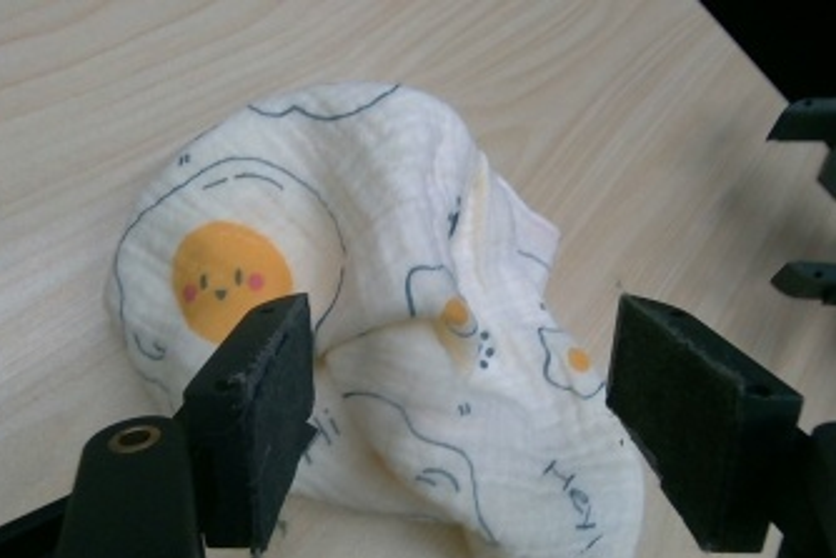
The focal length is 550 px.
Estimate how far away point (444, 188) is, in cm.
15.9
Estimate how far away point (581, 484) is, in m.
0.165
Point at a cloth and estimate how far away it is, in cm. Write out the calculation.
Location: (336, 198)
Edges: (173, 163), (641, 485)
Size in the image = √((641 - 173)² + (485 - 163)²) = 568 px
Actual size ≈ 17.3 cm
Distance = focal length × actual size / size in the image = 550 × 17.3 / 568 = 16.8 cm
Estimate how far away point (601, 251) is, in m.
0.249
